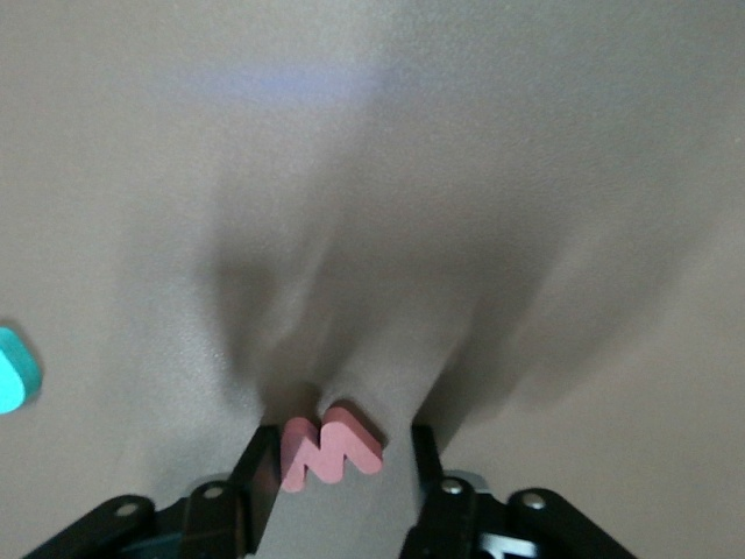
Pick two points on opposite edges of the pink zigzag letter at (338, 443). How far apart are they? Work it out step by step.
Physical size ≈ 3.0 cm
Edges: (282, 457), (371, 436)
Apparent size = √((371 - 282)² + (457 - 436)²) = 91 px
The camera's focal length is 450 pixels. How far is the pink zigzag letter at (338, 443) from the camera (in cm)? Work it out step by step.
Depth = focal length · physical size / apparent size = 450 · 3.0 / 91 = 14.8 cm
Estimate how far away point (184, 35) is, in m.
0.115
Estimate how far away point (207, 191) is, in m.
0.128
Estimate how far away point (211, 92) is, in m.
0.119
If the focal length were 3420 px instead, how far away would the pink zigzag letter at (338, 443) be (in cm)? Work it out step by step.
Depth = focal length · physical size / apparent size = 3420 · 3.0 / 91 = 112.7 cm
